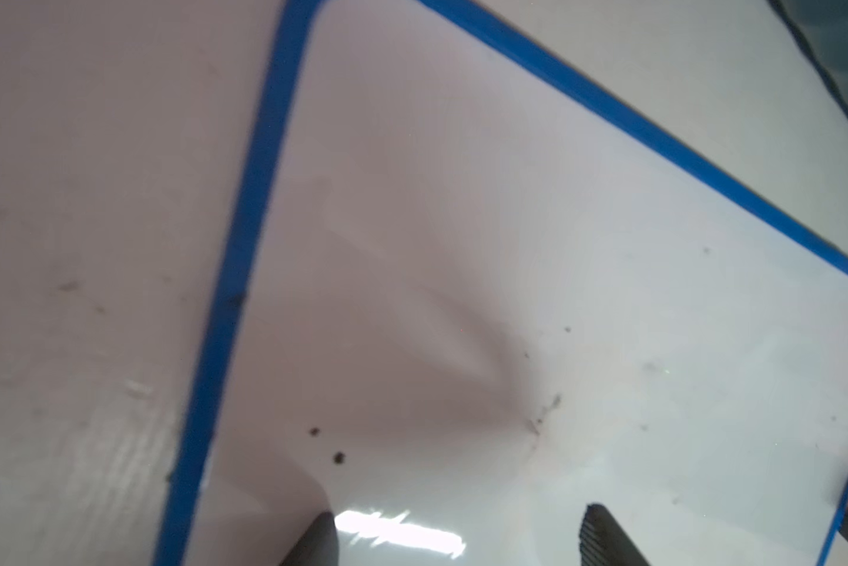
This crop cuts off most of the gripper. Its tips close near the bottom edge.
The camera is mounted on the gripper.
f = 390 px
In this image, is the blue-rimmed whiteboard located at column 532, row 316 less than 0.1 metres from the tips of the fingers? yes
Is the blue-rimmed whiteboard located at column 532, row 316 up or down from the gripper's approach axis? up
